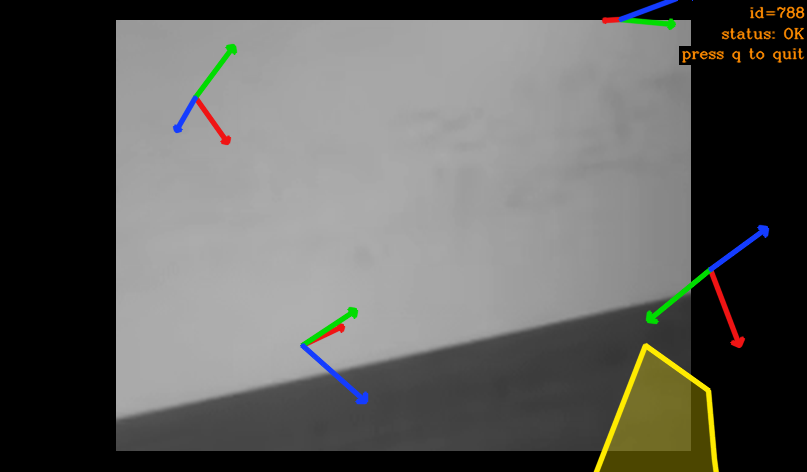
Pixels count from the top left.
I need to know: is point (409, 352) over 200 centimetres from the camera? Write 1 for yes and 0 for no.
0
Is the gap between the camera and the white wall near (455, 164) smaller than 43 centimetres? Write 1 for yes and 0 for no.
0
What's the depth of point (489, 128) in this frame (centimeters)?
61.5
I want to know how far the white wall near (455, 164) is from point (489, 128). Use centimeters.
4.0
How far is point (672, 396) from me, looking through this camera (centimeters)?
55.0
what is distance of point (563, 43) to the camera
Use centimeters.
58.7
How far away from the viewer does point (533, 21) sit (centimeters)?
58.2
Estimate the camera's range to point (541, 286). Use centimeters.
66.7
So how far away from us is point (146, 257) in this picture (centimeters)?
66.7
